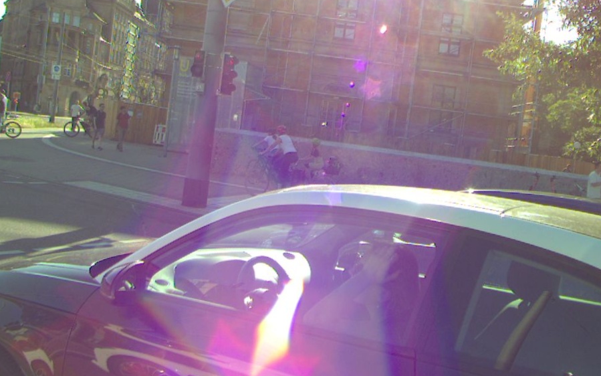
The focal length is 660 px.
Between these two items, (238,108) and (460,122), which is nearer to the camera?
(238,108)

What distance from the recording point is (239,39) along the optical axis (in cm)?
3794

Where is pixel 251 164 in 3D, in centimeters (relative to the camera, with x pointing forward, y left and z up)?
(1904, 138, 67)

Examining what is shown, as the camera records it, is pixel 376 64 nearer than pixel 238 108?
No

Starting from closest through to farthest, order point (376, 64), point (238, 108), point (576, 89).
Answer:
point (576, 89)
point (238, 108)
point (376, 64)

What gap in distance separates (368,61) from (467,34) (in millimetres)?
6388

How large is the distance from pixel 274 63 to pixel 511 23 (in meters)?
28.8

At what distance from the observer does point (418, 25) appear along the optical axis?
37450 millimetres

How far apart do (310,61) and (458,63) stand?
27.6ft

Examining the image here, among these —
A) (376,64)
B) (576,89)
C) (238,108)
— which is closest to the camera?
(576,89)

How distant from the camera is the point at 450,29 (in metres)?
37.2

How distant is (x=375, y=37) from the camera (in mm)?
36882

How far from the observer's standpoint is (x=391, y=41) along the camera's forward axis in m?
36.8

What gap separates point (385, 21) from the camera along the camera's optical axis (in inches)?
1448

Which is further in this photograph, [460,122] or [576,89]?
[460,122]

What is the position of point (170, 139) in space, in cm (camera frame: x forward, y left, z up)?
(2973, 575, 209)

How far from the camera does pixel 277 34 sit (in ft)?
124

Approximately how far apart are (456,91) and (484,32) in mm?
3649

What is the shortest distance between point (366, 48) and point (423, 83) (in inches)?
155

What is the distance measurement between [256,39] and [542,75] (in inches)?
1143

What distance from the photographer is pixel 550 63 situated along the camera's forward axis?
9.46 metres

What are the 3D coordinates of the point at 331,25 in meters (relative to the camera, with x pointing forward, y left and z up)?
(36.92, -1.83, 8.86)

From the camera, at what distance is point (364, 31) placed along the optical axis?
121 ft
